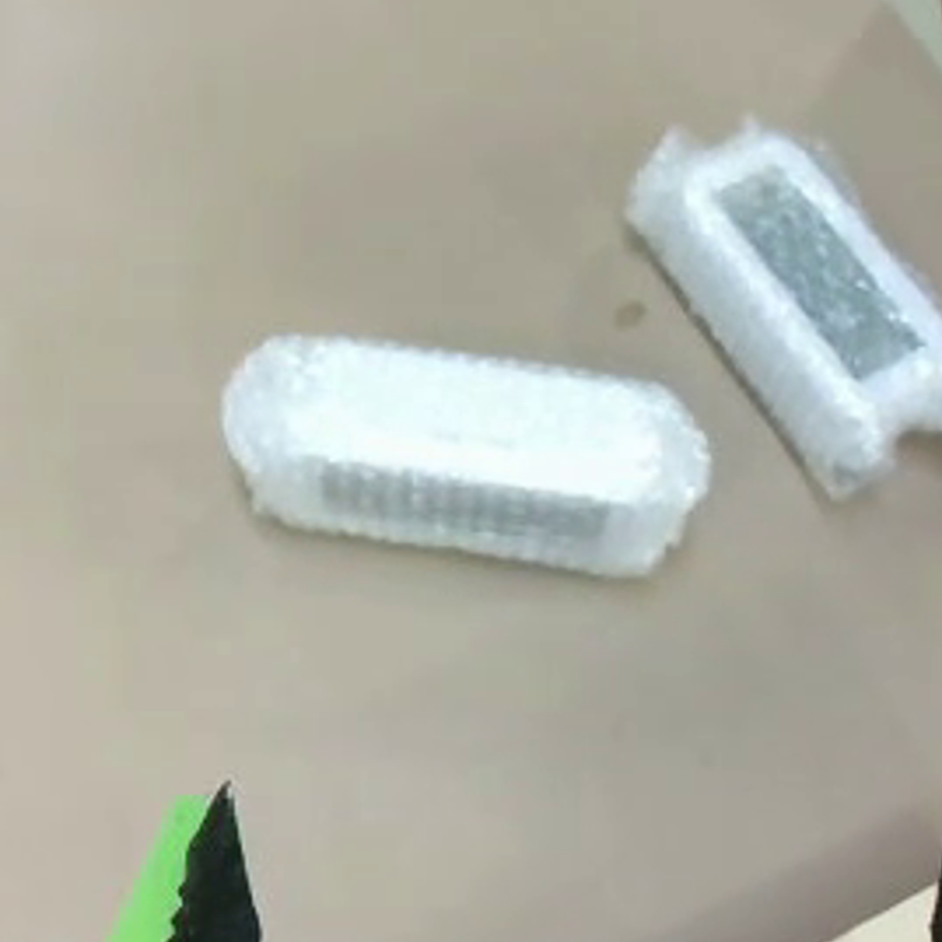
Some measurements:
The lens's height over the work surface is 48 cm.
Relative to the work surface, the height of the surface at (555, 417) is 8 cm.
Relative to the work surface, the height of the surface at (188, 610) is 0 cm.
